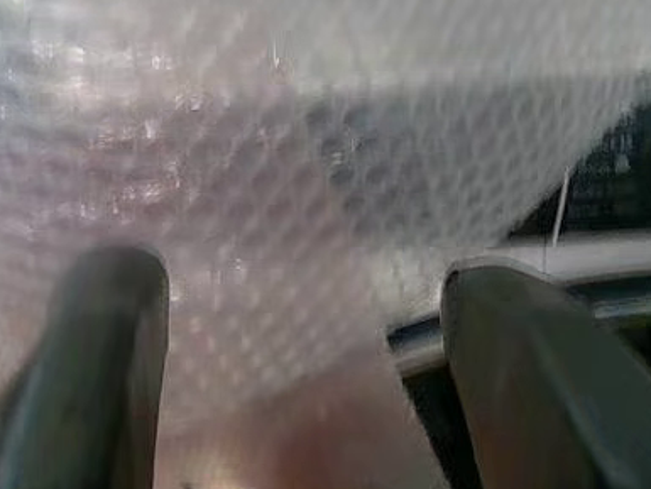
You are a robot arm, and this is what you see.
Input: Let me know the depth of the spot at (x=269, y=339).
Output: 7 inches
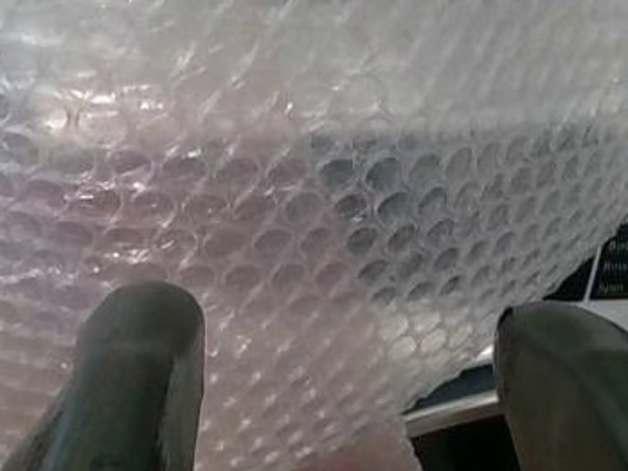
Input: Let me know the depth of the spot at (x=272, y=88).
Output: 5 inches
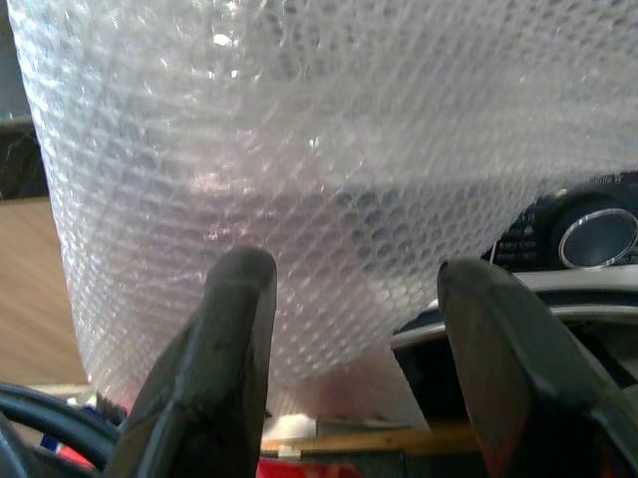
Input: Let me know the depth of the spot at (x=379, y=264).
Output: 6 inches
